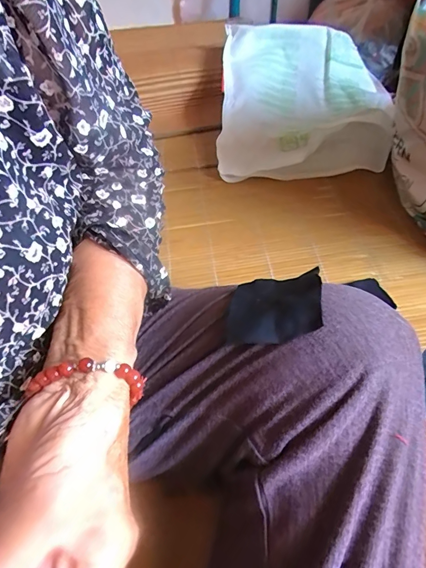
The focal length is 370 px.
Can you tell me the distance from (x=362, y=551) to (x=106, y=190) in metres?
0.256

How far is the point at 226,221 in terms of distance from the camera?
545 millimetres

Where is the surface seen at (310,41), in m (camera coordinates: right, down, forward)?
(0.183, -0.455, 0.674)

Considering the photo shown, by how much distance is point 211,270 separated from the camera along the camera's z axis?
1.624 ft

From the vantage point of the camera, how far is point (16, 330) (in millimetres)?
203

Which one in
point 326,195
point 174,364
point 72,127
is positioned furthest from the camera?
point 326,195

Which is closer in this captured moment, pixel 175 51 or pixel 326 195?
pixel 326 195

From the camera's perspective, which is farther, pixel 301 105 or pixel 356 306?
pixel 301 105

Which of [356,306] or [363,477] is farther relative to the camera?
[356,306]

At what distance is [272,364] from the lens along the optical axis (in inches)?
8.63

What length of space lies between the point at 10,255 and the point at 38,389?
0.073 metres

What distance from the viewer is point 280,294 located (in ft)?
0.819

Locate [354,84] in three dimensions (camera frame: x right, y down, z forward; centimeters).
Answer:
(27.3, -38.5, 69.4)

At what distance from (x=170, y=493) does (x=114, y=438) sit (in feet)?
0.601

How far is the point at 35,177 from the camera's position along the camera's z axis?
0.208 m

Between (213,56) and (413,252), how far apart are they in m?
0.585

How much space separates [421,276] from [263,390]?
32.6 cm

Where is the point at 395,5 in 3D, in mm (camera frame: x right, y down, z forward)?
(359, -548, 701)

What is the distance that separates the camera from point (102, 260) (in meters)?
0.235

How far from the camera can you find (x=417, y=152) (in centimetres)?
42.6

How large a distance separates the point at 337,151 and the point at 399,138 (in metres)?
0.130

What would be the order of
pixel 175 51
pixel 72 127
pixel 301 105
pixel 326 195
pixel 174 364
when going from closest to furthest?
pixel 72 127
pixel 174 364
pixel 326 195
pixel 301 105
pixel 175 51

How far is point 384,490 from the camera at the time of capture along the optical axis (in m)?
0.192
